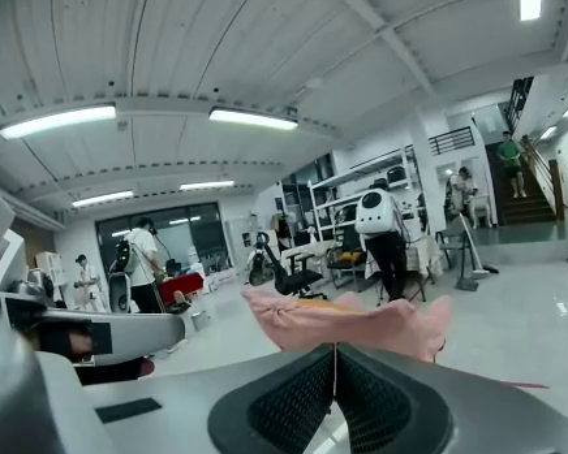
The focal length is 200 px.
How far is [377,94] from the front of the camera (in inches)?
99.59

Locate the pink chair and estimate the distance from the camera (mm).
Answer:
(347, 320), 332 mm

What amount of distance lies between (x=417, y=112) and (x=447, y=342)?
3.20m

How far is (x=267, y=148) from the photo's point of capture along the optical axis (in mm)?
4111

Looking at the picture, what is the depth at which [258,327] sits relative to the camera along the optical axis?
230.4 centimetres

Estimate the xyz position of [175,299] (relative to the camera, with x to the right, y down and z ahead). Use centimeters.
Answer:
(-165.6, 102.8, 277.8)

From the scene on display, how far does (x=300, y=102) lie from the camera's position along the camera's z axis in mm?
2652

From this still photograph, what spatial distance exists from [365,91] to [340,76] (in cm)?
59.2

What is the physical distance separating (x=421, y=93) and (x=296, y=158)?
3.06 m

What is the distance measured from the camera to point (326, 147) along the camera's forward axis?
160.17 inches

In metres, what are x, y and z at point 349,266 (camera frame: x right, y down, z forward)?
(0.867, 0.521, 2.492)

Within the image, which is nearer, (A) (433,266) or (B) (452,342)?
(B) (452,342)

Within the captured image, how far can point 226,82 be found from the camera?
2.06 m

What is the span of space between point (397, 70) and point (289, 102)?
152.7 centimetres

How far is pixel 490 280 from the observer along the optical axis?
1433 mm

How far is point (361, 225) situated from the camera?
154.3 cm

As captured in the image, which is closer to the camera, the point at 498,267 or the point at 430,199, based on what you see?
the point at 498,267

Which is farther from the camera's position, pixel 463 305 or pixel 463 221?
pixel 463 221
